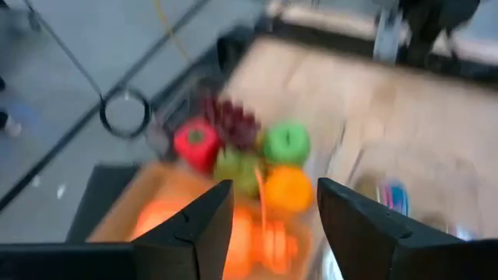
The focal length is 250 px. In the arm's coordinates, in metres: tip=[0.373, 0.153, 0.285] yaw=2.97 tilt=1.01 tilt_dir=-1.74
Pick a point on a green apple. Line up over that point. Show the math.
Green apple: at (285, 143)
Where the gripper would land: below the image
Gap right in the image ≈ 0.038 m
Gap up in the image ≈ 0.172 m
Image right, in the arm's axes = (cos(yaw), sin(yaw)) = (cos(2.97), sin(2.97)) = (-0.985, 0.171)
Image up, in the arm's axes = (-sin(yaw), cos(yaw)) = (-0.171, -0.985)
Move = gap right · image right + gap up · image up = 0.038 · (-0.985, 0.171) + 0.172 · (-0.171, -0.985) = (-0.067, -0.163) m
Goal = tip + move = (0.373, 0.153) + (-0.067, -0.163) = (0.306, -0.010) m
Distance to move = √((-0.067)² + (-0.163)²) = 0.176 m
Already lined up (within 0.02 m)? 0.176 ≥ 0.02, so no
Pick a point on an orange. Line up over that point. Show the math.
Orange: at (288, 189)
Where the gripper would land: below the image
Gap right in the image ≈ 0.036 m
Gap up in the image ≈ 0.102 m
Image right, in the arm's axes = (cos(yaw), sin(yaw)) = (cos(2.97), sin(2.97)) = (-0.985, 0.171)
Image up, in the arm's axes = (-sin(yaw), cos(yaw)) = (-0.171, -0.985)
Move = gap right · image right + gap up · image up = 0.036 · (-0.985, 0.171) + 0.102 · (-0.171, -0.985) = (-0.053, -0.094) m
Goal = tip + move = (0.373, 0.153) + (-0.053, -0.094) = (0.320, 0.059) m
Distance to move = √((-0.053)² + (-0.094)²) = 0.108 m
Already lined up (within 0.02 m)? 0.108 ≥ 0.02, so no
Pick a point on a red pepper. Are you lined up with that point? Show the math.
Red pepper: at (194, 144)
Where the gripper would land: below the image
Gap right in the image ≈ -0.093 m
Gap up in the image ≈ 0.168 m
Image right, in the arm's axes = (cos(yaw), sin(yaw)) = (cos(2.97), sin(2.97)) = (-0.985, 0.171)
Image up, in the arm's axes = (-sin(yaw), cos(yaw)) = (-0.171, -0.985)
Move = gap right · image right + gap up · image up = -0.093 · (-0.985, 0.171) + 0.168 · (-0.171, -0.985) = (0.063, -0.181) m
Goal = tip + move = (0.373, 0.153) + (0.063, -0.181) = (0.436, -0.028) m
Distance to move = √(0.063² + (-0.181)²) = 0.192 m
Lined up (within 0.02 m)? 0.192 ≥ 0.02, so no
